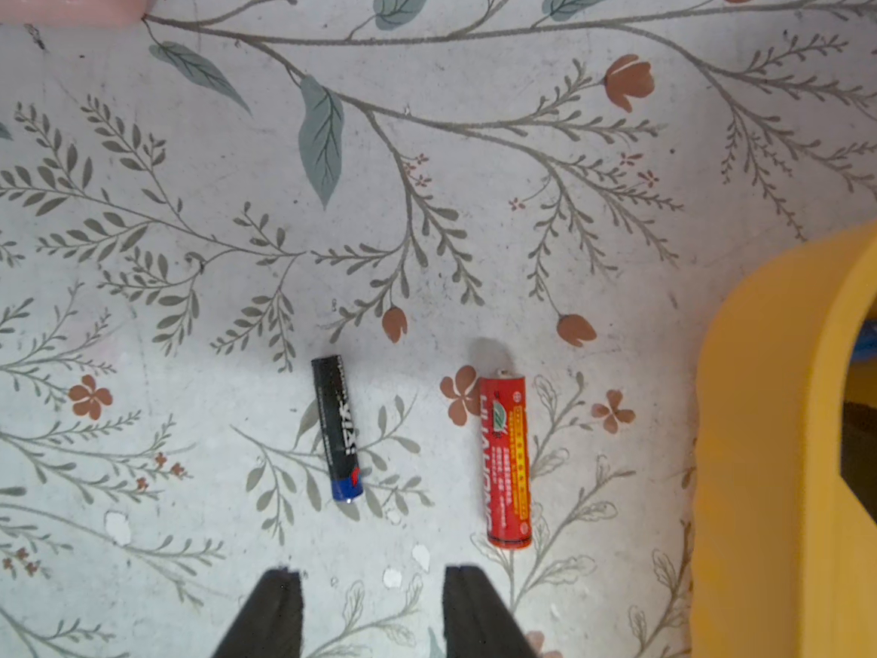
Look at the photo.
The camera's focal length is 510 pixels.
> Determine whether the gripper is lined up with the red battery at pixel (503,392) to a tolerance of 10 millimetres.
no
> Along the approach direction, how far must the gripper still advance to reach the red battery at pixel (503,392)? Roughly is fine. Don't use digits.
sixty-four millimetres
